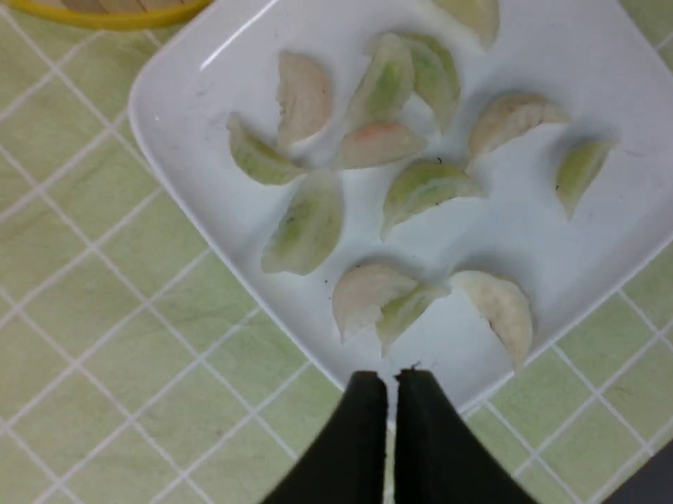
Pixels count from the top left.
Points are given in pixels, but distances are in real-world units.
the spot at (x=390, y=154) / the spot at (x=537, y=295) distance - 110mm
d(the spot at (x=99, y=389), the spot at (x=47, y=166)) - 116mm
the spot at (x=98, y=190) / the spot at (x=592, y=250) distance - 261mm
